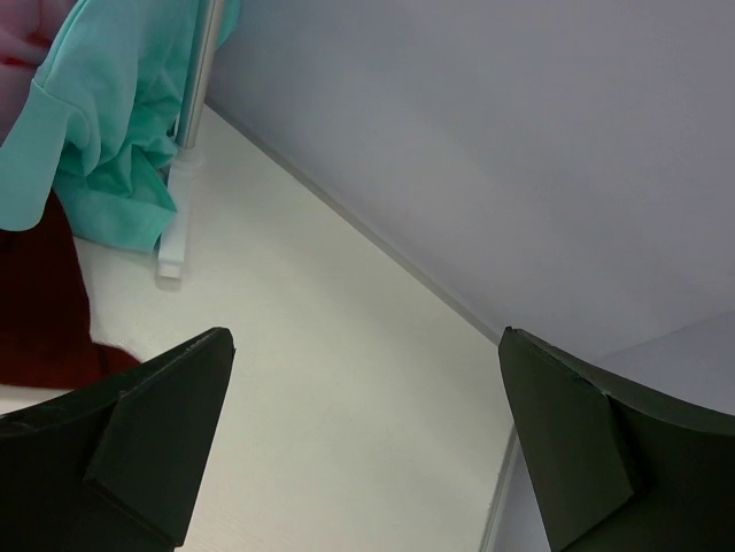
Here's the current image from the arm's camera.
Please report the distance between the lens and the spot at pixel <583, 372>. 3.9 in
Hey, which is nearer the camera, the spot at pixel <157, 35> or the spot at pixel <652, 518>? the spot at pixel <652, 518>
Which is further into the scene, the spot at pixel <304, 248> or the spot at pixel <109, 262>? the spot at pixel <304, 248>
